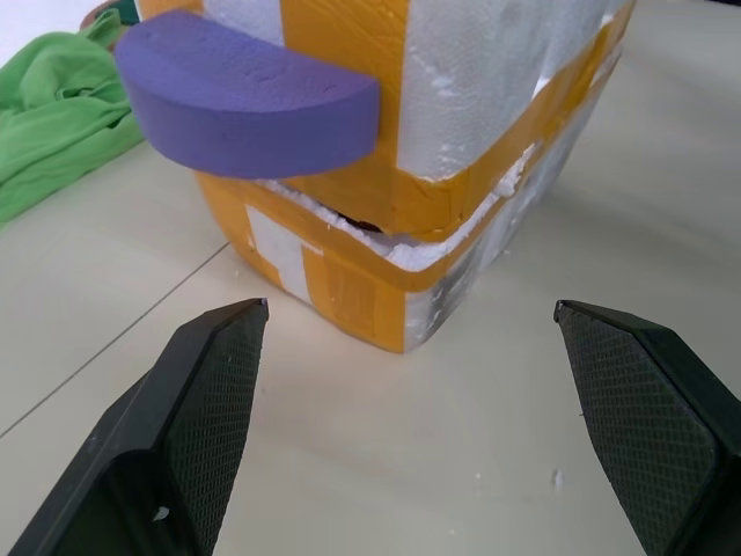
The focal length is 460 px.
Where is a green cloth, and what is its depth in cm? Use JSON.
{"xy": [67, 122], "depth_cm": 38.7}
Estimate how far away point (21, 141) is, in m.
0.367
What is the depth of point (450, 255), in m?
0.203
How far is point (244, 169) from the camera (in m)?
0.134
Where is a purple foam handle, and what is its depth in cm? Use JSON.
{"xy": [233, 104], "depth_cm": 12.4}
